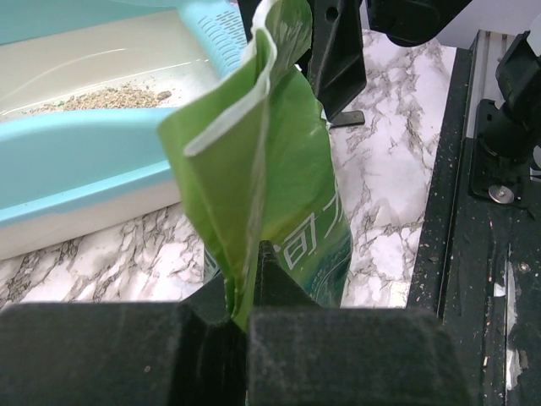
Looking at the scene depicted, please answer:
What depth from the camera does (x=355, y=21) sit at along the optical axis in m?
0.224

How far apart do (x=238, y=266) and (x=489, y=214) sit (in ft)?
1.388

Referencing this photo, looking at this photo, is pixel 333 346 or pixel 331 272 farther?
pixel 331 272

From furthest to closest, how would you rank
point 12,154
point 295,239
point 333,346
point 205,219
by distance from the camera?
point 12,154
point 295,239
point 205,219
point 333,346

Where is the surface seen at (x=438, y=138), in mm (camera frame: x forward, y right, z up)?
(479, 241, 100)

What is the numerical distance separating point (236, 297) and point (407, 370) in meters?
0.058

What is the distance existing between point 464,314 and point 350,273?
0.399 feet

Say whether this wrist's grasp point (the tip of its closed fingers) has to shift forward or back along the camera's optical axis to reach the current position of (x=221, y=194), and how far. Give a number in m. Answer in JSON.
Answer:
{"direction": "back", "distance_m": 0.080}

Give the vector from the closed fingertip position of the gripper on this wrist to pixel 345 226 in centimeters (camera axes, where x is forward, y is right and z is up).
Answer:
(6.7, 5.4, 0.6)

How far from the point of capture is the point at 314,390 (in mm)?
29

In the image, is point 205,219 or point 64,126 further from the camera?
point 64,126

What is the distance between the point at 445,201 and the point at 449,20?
0.213 m

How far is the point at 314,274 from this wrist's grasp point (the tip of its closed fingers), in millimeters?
77

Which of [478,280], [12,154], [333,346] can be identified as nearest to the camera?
[333,346]

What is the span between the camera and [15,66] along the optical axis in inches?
18.78

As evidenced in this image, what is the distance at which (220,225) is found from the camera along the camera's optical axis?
0.073 m

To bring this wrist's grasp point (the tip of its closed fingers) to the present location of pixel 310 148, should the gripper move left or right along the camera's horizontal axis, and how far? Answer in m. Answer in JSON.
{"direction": "right", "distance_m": 0.024}

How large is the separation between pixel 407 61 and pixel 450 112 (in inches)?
5.56

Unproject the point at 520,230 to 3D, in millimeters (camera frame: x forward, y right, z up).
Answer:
(389, 294, -28)

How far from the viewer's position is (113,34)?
1.632 feet

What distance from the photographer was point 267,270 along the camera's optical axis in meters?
0.106

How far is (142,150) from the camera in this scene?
0.316 m

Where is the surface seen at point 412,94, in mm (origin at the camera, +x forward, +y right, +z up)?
(534, 226, 183)

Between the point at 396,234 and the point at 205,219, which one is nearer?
the point at 205,219

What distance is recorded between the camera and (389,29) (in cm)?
29.4

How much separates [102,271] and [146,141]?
161 mm

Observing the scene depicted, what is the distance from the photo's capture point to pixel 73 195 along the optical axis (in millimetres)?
309
